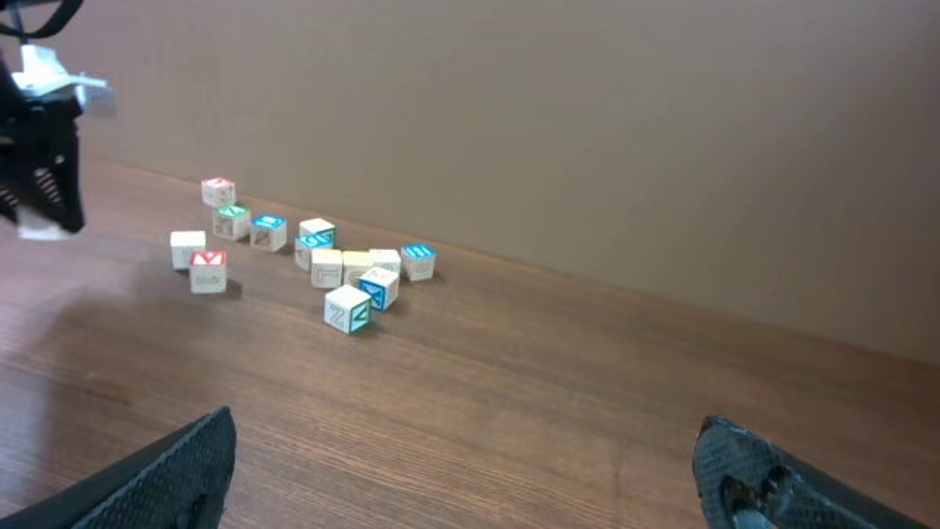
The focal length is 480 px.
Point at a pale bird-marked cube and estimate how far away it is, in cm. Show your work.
Pixel: (347, 306)
Opposite edges: (348, 285), (348, 332)
Size in the image = 332 − 285 = 47 px
Actual size ≈ 4.3 cm
Depth = focal length × actual size ÷ size in the image = 480 × 4.3 ÷ 47 = 43.9 cm
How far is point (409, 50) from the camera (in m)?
0.569
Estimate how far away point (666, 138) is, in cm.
54.9
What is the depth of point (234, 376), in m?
0.357
